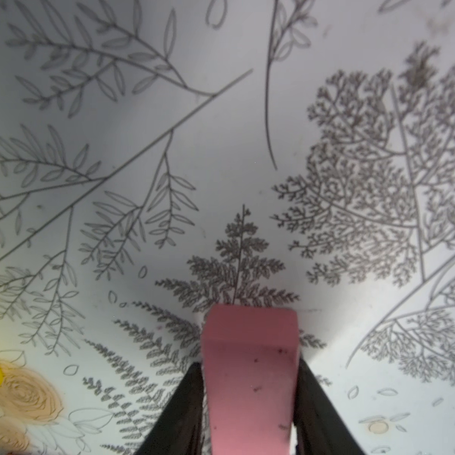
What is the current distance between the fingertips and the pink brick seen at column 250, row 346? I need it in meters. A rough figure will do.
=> 0.02 meters.
